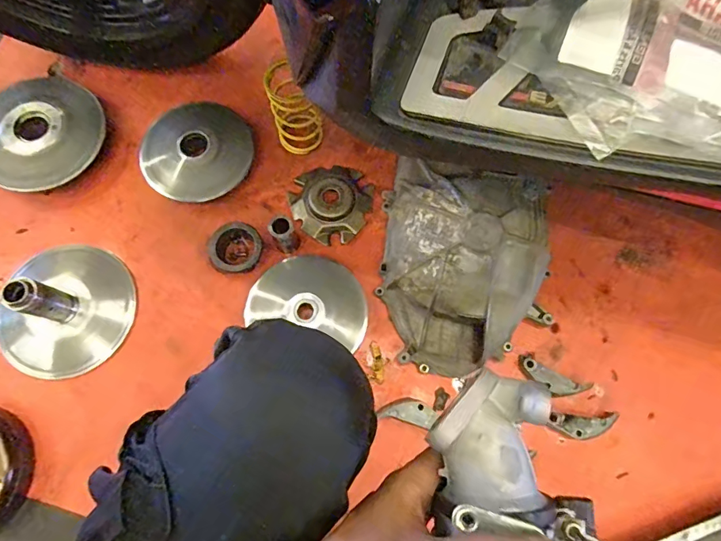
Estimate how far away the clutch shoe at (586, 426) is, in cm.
55.8
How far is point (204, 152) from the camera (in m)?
0.62
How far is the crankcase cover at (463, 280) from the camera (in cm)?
57.9
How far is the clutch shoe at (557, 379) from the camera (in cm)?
57.3
